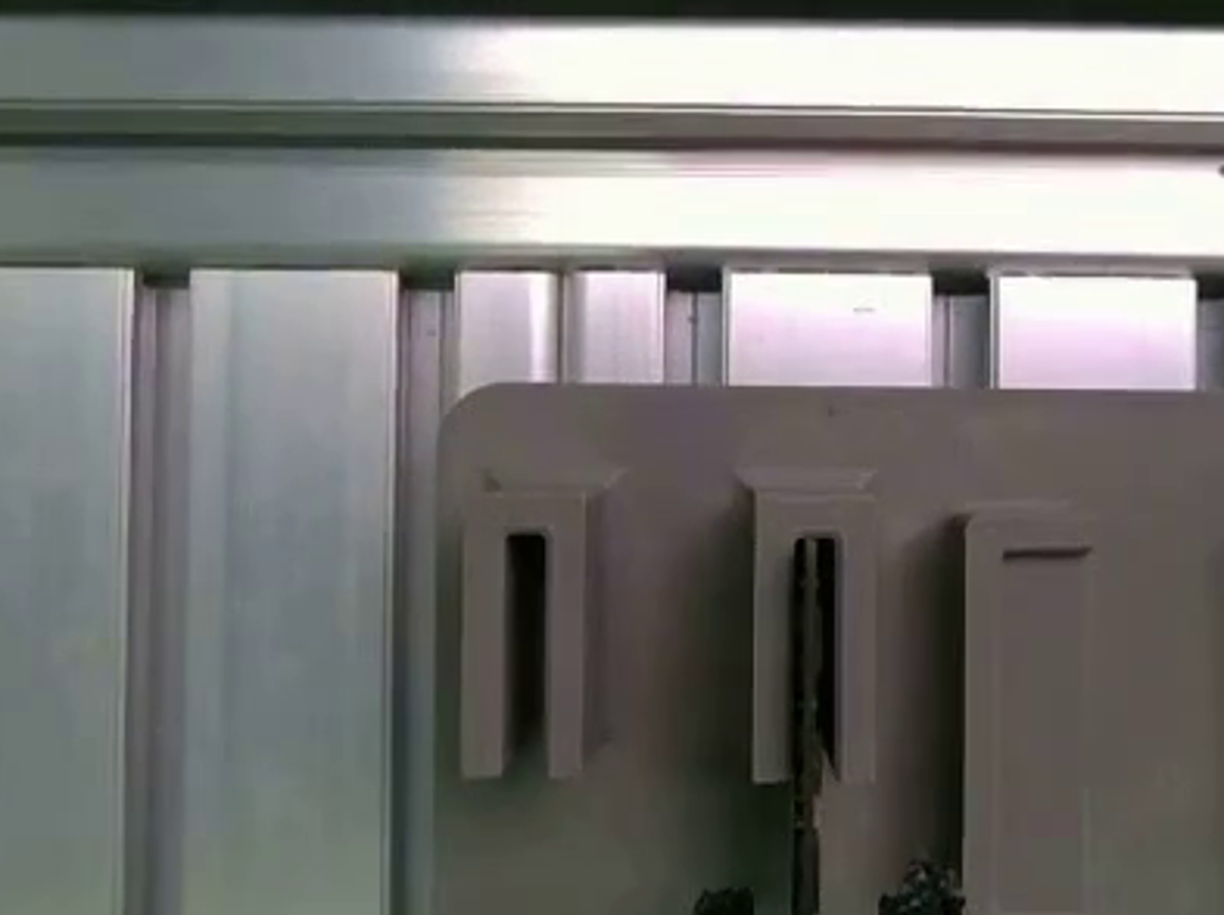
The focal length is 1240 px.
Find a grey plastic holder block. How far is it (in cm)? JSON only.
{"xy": [496, 692], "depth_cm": 15.2}
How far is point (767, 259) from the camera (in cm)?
18.4
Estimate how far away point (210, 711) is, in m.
0.18
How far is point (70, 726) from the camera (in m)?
0.18
